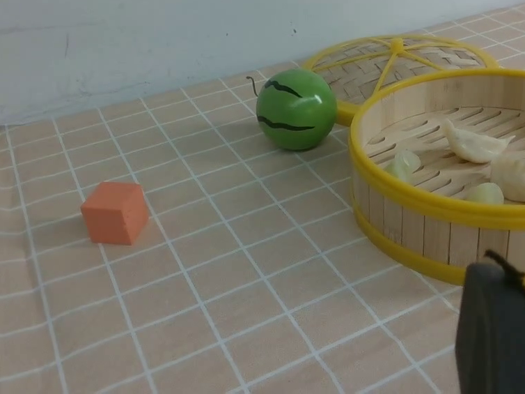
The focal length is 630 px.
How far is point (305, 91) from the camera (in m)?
0.563
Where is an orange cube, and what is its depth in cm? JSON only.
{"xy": [112, 210], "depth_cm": 47.9}
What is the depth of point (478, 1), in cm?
87.9
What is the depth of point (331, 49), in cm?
73.9
